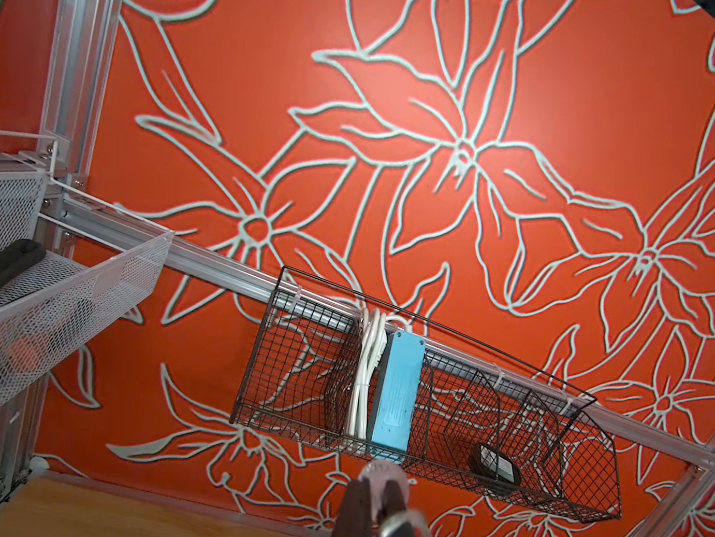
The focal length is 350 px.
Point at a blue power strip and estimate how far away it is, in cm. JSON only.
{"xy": [401, 361], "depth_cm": 47.1}
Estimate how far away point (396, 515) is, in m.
0.08
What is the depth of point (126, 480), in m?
0.56
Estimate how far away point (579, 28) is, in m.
0.44
